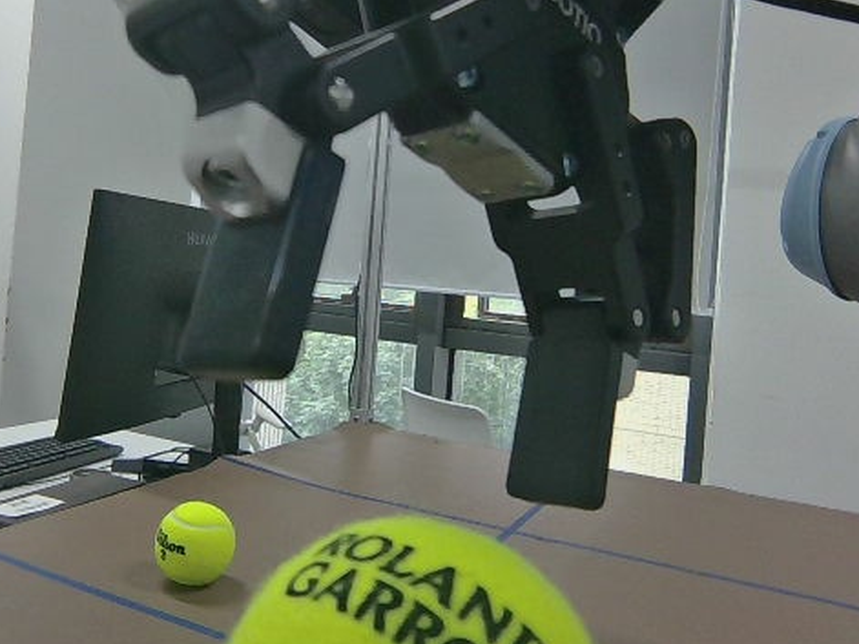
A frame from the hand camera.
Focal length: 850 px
* **the ball at (194, 537) depth (cm):** 71
* **the ball at (194, 537) span across (cm):** 7
